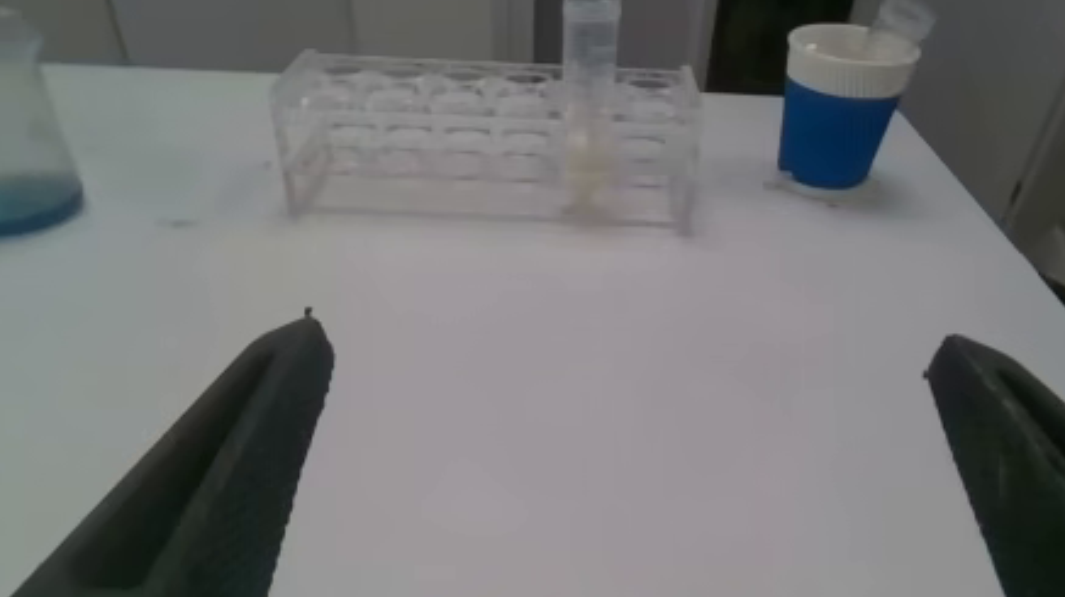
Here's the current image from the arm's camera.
- lens-to-cup located at (849, 74) distance: 45.5 centimeters
- the cup located at (849, 74) width, estimated: 6.3 centimeters
- the cup located at (849, 74) real-world length: 10.2 centimeters
